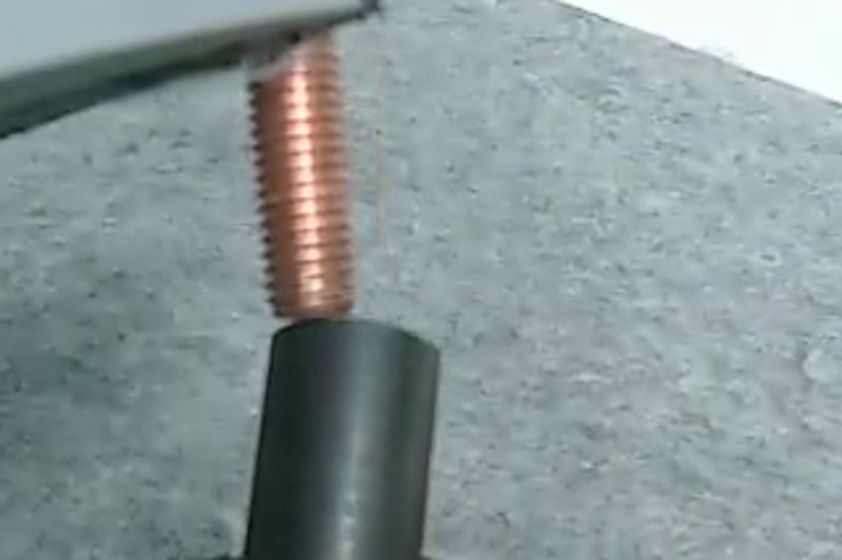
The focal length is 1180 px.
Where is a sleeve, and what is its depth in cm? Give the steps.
Location: (338, 485)
Edge pixels: (252, 489), (425, 506)
Size in pixels = sqrt((425 - 252)^2 + (506 - 489)^2) = 174 px
Real size: about 1.9 cm
Distance from the camera = focal length * real size / size in pixels = 1180 * 1.9 / 174 = 12.9 cm
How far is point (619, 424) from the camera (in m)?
0.29
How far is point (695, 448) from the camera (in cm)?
28.7
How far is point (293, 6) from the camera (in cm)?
9.5
